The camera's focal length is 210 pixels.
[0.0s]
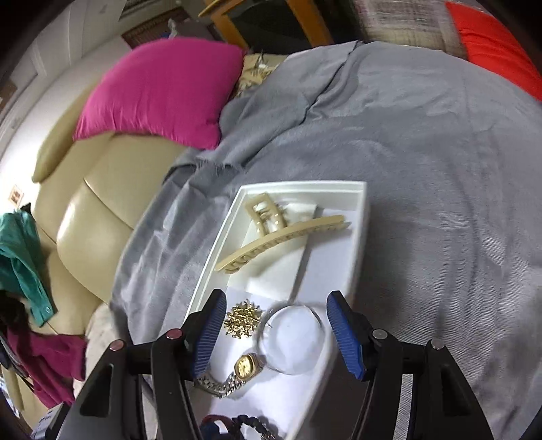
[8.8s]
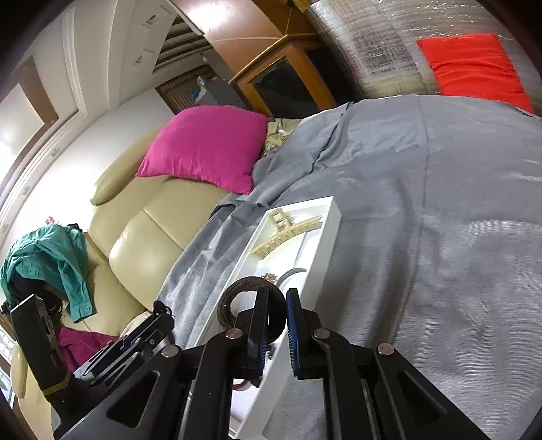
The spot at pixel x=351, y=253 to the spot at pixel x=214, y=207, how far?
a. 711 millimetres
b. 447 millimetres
b
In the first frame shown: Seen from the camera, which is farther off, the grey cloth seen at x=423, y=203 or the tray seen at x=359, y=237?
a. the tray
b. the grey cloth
b
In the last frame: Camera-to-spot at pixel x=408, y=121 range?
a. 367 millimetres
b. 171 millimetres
a
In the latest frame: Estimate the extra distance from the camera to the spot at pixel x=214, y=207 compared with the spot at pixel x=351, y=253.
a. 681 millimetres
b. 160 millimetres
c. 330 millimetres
c
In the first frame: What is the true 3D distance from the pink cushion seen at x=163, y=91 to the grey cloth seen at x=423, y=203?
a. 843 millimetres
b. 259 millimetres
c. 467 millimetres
c
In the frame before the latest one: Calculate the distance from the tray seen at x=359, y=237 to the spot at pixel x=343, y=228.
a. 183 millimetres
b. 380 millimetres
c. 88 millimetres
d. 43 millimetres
d
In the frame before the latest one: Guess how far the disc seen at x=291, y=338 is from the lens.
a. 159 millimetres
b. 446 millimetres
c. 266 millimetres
a
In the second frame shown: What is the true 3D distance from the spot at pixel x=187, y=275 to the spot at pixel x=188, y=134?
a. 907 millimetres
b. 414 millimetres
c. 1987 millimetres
b
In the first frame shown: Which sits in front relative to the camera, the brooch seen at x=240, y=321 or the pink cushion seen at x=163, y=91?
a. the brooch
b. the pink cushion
a
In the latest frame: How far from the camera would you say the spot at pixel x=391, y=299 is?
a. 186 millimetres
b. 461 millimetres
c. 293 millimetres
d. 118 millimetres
a
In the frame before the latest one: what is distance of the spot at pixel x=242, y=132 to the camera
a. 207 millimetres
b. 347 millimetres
b
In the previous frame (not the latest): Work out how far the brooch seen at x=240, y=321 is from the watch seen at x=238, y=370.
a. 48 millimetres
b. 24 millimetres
a
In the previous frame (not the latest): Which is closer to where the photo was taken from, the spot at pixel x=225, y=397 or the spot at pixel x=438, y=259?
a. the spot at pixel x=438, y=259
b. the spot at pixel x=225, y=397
a
